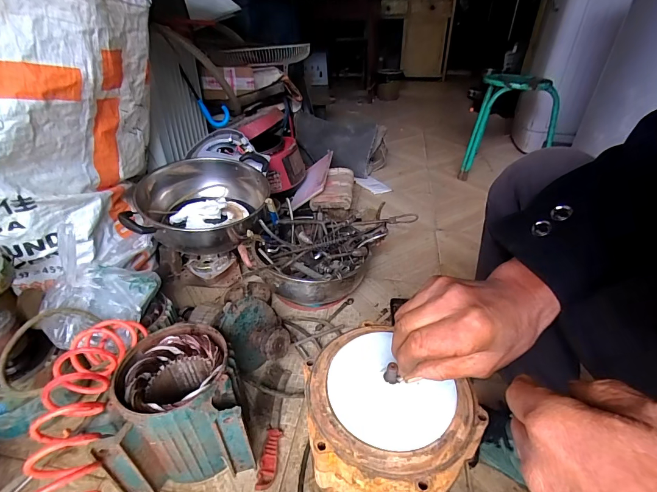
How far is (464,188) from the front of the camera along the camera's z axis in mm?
1522

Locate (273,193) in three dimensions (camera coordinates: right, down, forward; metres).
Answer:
(-0.207, -0.200, 1.298)

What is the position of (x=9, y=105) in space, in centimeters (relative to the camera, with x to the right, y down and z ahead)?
(-52.1, -23.1, 55.9)

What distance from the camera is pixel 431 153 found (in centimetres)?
186.8

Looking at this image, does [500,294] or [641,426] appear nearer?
[641,426]

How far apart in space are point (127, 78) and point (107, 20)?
125 millimetres

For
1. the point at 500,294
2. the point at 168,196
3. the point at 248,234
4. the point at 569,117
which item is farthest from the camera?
the point at 569,117

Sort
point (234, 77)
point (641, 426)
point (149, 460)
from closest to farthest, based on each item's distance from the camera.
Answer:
point (641, 426) → point (149, 460) → point (234, 77)

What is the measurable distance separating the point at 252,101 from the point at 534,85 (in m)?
1.132

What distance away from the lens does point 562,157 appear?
401 millimetres

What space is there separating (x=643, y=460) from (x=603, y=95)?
1344mm

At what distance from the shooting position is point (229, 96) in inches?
47.81

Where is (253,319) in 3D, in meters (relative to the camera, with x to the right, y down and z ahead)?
(-0.157, 0.154, 0.718)

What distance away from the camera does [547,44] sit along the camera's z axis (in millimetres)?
1567

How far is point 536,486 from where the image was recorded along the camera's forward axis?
17.4cm

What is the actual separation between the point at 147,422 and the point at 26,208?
489mm

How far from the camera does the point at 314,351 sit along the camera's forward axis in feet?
2.594

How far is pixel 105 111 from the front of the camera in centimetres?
72.6

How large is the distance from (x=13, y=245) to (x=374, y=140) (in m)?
1.304

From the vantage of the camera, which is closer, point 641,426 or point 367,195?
point 641,426

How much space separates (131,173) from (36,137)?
0.847 feet

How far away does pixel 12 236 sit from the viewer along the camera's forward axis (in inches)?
26.18

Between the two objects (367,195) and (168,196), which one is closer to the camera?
(168,196)
